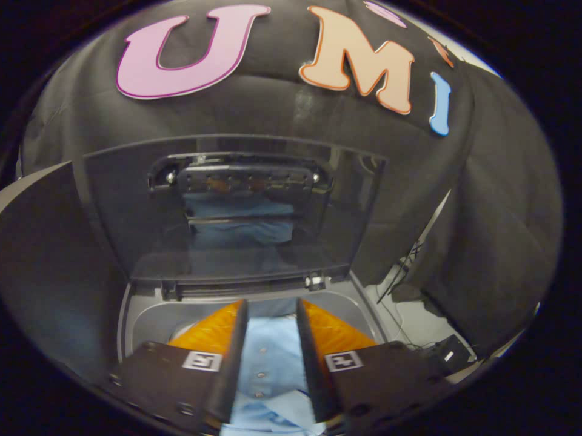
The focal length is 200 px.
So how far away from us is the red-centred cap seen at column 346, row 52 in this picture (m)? not in frame
